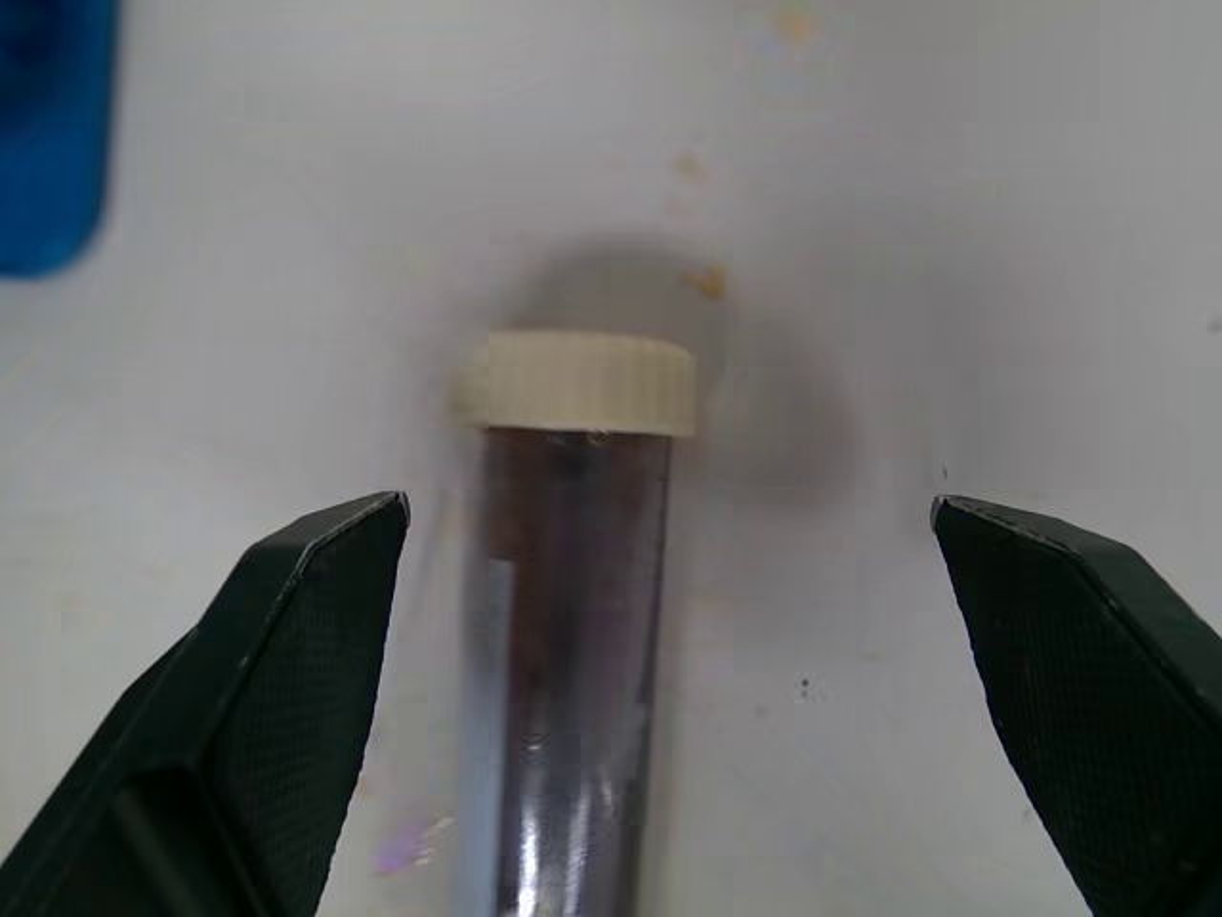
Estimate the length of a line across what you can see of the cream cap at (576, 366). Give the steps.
Physical size: about 1.3 cm
Edges: (573, 430), (578, 331)
Size in pixels = sqrt((578 - 573)^2 + (430 - 331)^2) = 99 px
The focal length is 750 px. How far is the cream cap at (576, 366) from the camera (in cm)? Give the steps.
Depth = focal length * physical size / size in pixels = 750 * 1.3 / 99 = 9.8 cm
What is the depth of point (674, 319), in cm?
12.1
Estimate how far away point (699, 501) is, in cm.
12.0
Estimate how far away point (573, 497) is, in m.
0.104
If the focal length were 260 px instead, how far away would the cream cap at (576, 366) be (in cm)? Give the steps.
Depth = focal length * physical size / size in pixels = 260 * 1.3 / 99 = 3.4 cm
